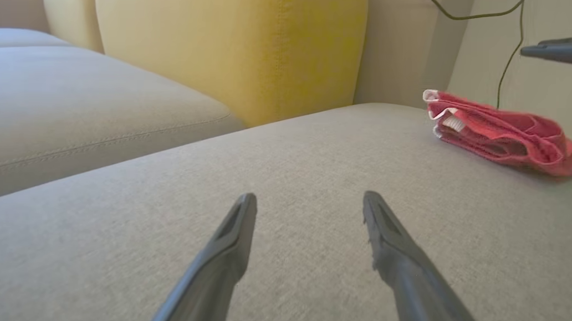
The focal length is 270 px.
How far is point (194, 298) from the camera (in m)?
0.068
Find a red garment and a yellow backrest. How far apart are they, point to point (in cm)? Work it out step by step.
Red garment: at (518, 139), depth ≈ 25.9 cm
Yellow backrest: at (247, 31), depth ≈ 52.2 cm
Offset across the image ≈ 40.6 cm
Depth offset = 52.2 − 25.9 = 26.3 cm
Distance = √(offset across the image² + depth offset²) = √(40.6² + 26.3²) = 48.4 cm
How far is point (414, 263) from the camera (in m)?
0.073
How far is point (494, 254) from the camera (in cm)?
16.8
